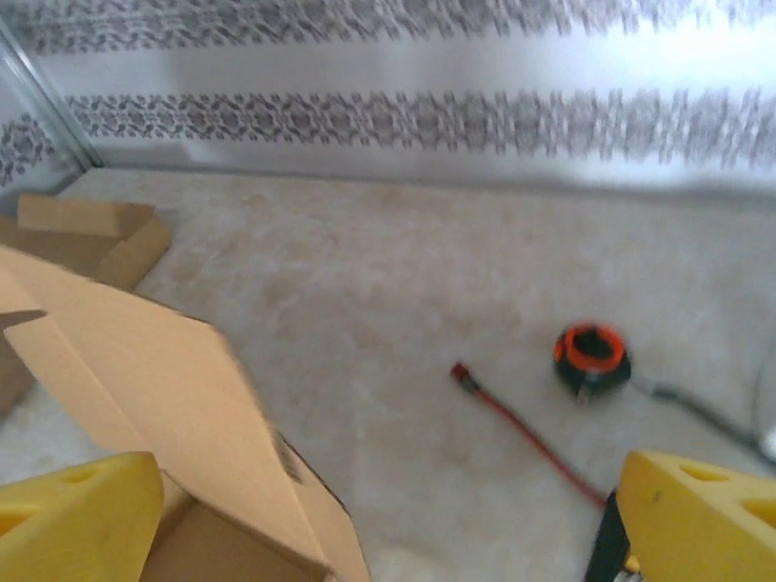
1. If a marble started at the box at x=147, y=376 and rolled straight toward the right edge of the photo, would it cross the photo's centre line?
Yes.
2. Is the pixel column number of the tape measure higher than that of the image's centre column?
Yes.
